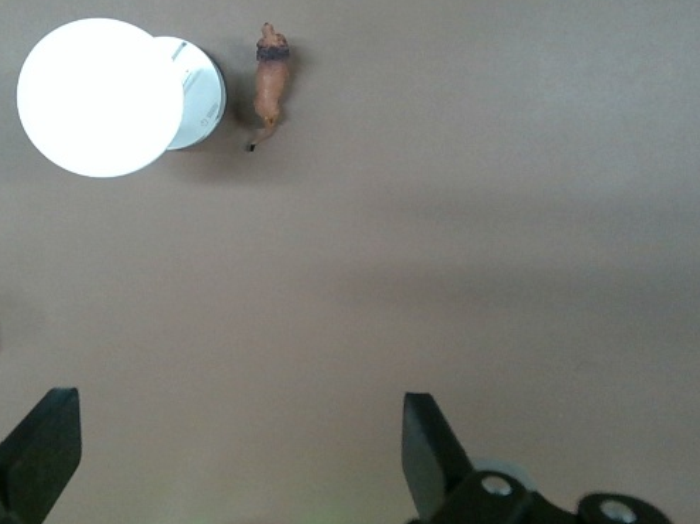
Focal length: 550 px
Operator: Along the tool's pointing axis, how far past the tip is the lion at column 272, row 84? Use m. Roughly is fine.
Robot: Around 0.40 metres
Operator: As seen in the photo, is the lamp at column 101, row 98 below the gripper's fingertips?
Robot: No
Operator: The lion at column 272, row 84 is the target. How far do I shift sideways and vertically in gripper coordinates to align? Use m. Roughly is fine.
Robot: Right by 0.01 metres, then up by 0.16 metres
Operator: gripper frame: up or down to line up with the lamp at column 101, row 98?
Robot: Up
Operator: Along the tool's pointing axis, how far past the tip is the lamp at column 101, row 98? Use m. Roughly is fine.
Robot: Around 0.24 metres
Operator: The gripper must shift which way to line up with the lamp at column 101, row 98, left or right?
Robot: Left
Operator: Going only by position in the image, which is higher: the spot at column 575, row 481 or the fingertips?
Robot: The fingertips
